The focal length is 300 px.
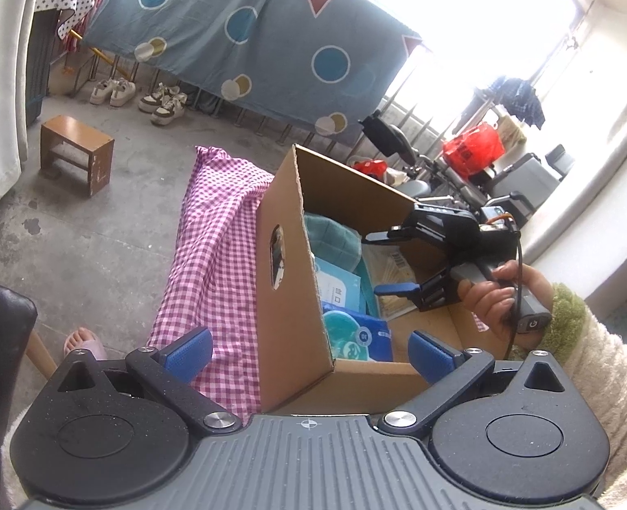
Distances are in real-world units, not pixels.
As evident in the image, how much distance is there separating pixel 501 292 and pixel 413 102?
1.769 m

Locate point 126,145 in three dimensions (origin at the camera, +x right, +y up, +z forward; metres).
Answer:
(-0.819, 0.484, 1.094)

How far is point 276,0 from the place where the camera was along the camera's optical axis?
3.784 ft

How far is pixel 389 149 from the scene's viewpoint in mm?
1358

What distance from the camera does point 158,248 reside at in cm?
87.4

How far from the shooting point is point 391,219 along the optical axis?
0.470 meters

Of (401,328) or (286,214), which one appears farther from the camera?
(401,328)

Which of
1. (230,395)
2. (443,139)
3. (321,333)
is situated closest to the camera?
(321,333)

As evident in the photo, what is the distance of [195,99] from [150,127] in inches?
15.58

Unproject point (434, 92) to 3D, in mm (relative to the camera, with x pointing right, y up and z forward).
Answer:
(757, 1016, 1607)

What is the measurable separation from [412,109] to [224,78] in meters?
1.147

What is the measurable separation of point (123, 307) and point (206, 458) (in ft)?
2.659

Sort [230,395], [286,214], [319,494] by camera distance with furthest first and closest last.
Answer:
1. [286,214]
2. [230,395]
3. [319,494]

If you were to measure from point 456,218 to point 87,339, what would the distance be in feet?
2.481

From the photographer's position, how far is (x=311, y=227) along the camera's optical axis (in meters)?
0.373

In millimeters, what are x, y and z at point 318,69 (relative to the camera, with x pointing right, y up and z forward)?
(30, 1022, 1461)

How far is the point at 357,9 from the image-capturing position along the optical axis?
1.215 m

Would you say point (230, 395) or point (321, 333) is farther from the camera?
point (230, 395)

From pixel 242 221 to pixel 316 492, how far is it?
384 millimetres

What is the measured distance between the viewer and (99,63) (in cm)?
122.0

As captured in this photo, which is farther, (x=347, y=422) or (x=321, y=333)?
(x=321, y=333)

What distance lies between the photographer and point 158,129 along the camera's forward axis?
1.286m

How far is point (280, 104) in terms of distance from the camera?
5.247ft
